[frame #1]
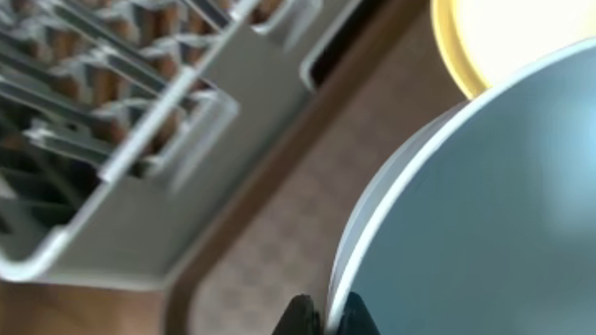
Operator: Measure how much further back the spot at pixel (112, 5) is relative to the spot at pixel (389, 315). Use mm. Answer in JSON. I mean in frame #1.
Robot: {"estimate_mm": 258}
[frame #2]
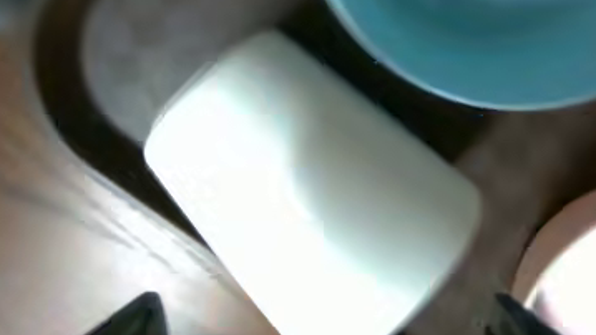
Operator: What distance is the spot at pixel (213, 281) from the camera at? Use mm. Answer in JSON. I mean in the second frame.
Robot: {"estimate_mm": 232}
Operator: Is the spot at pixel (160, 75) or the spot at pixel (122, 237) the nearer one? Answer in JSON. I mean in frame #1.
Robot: {"estimate": "spot at pixel (122, 237)"}
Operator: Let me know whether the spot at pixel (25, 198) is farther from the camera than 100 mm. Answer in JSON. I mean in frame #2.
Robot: {"estimate": true}
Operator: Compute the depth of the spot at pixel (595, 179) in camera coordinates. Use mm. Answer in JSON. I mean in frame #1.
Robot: {"estimate_mm": 127}
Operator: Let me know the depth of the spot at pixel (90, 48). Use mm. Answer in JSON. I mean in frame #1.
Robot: {"estimate_mm": 377}
